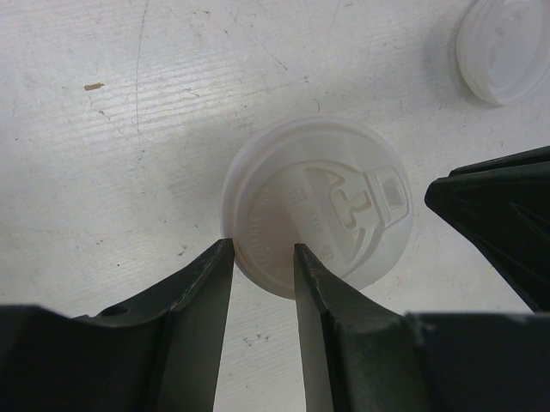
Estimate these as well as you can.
**Question:** Does the whitish round lid at pixel <318, 182> lie left or right of the jaws?
**Answer:** From what I can see, right.

**Question:** How much approach distance remains between the fingertips and the whitish round lid at pixel <318, 182>?
**Answer:** It's 1.7cm.

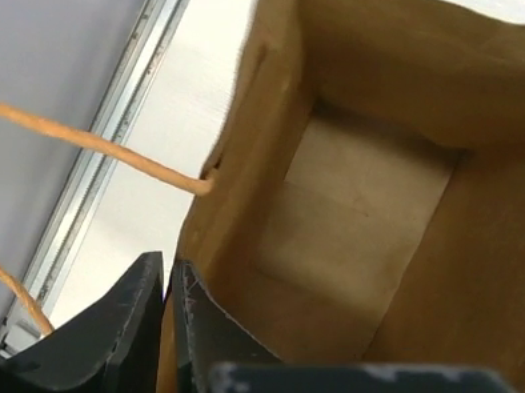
**Question:** Does the paper bag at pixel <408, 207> lie left or right of the jaws?
**Answer:** From what I can see, right.

**Question:** How much approach distance remains between the fingertips and the paper bag?
**Answer:** It's 15.8cm.

